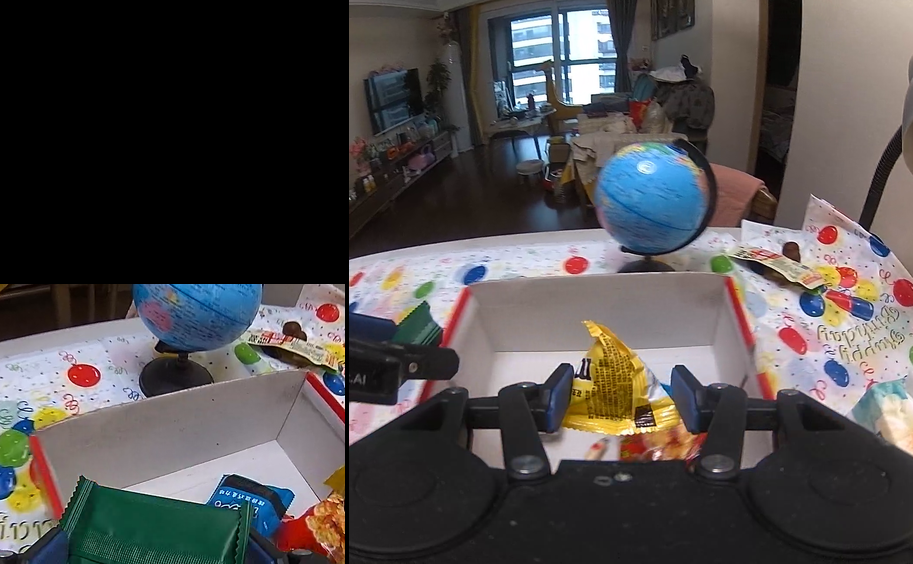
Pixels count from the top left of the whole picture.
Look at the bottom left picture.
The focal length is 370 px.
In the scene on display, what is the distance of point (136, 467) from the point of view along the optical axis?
346 mm

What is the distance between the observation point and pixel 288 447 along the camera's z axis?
1.389 ft

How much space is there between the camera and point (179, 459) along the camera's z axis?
372 mm

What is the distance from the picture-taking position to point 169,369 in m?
0.47

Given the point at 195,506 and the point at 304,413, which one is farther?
the point at 304,413

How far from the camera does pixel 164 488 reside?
1.206 ft

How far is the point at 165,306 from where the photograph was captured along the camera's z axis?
344 mm

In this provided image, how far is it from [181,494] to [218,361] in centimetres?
22.6

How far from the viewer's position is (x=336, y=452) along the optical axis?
355mm

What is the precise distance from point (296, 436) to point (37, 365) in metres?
0.34

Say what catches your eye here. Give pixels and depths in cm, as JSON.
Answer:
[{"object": "green packet", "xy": [156, 551], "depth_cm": 13.4}]

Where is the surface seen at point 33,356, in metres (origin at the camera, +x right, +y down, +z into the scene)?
(-0.190, -0.095, 0.482)

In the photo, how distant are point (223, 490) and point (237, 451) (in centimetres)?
9.1

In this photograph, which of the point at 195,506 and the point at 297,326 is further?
the point at 297,326

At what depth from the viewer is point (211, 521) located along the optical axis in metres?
0.14

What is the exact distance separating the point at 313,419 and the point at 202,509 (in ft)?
0.90

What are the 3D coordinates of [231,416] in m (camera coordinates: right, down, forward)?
(0.059, -0.008, 0.366)

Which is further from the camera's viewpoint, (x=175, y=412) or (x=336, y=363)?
(x=336, y=363)
